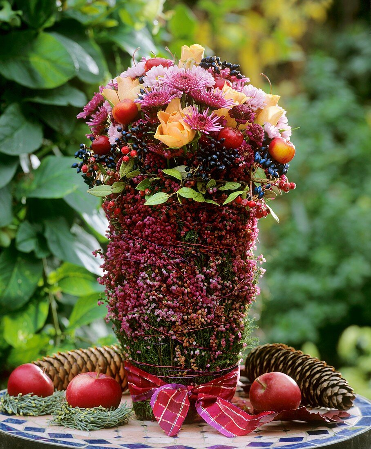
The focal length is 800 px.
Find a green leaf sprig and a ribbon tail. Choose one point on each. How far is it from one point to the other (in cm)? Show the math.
Green leaf sprig: at (91, 416), depth ≈ 91.2 cm
Ribbon tail: at (229, 416), depth ≈ 91.6 cm
Gap across the image ≈ 15.6 cm
Depth gap = 91.6 − 91.2 = 0.4 cm
Total distance = √(gap across the image² + depth gap²) = √(15.6² + 0.4²) = 15.6 cm
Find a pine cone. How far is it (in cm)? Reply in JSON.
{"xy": [303, 373], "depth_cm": 99.9}
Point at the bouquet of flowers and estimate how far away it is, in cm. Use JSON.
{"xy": [183, 214], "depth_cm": 91.4}
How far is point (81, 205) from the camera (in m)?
1.236
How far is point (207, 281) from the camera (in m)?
0.927
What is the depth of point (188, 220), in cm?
91.4
